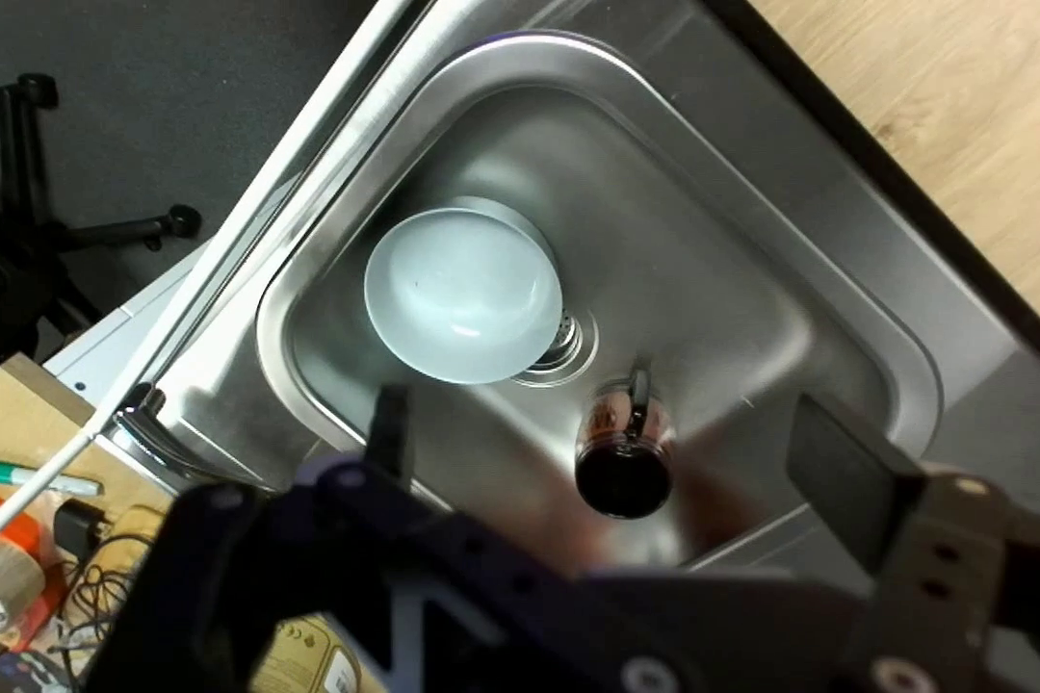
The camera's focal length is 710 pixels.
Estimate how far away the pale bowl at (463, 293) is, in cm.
67.1
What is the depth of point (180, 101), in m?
1.326
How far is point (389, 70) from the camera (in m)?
0.506
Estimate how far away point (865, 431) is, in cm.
13.5
